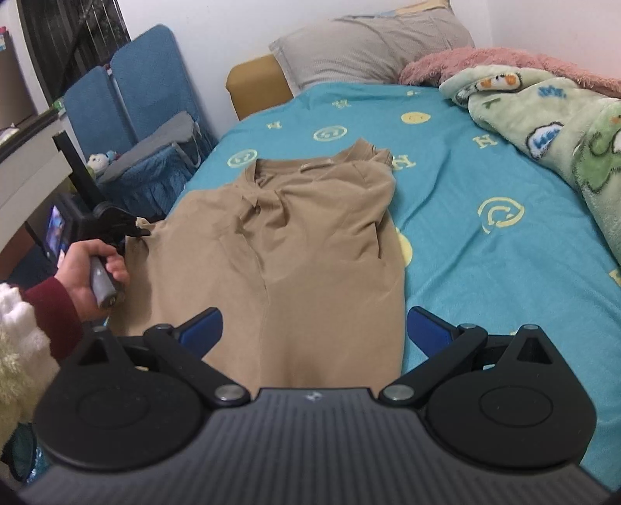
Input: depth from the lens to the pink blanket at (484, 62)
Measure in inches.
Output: 18.8 in.
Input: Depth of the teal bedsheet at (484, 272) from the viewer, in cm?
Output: 26.7 cm.
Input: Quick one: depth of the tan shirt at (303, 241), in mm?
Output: 319 mm.
